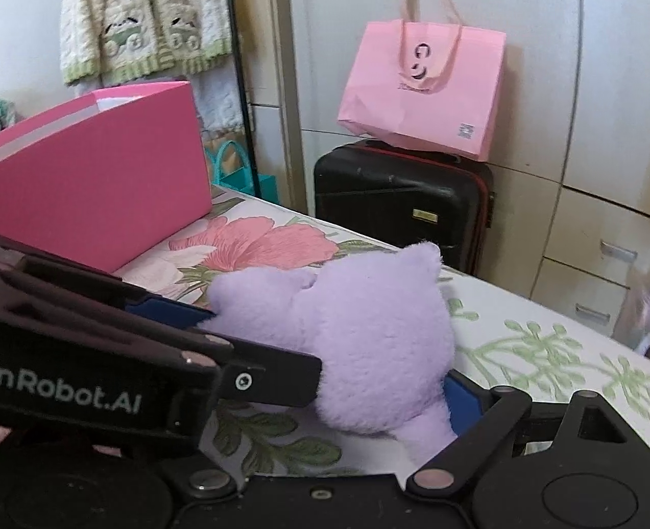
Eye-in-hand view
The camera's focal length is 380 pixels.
Operator: I want to know how far the spot at [606, 344] is from the camera. Give it in cm. Tell me briefly.
Robot: The distance between the lens and the spot at [606, 344] is 17.3 cm.
Operator: What depth would a depth sensor at the camera report for the spot at [525, 193]? Give it in cm. Tell me briefly.
Robot: Relative to the camera, the spot at [525, 193] sits at a depth of 76.3 cm.
Operator: In this image, is the spot at [439, 115] over 30 cm away from the camera?
Robot: Yes
Operator: What's the z-distance of the spot at [431, 174] from the camera? Give it in cm. Tell me briefly.
Robot: Measured from the camera, the spot at [431, 174] is 68.6 cm away.
Operator: What's the depth of the spot at [517, 62] in this frame? Give it in cm. Tell me briefly.
Robot: In camera coordinates, the spot at [517, 62] has a depth of 62.5 cm.
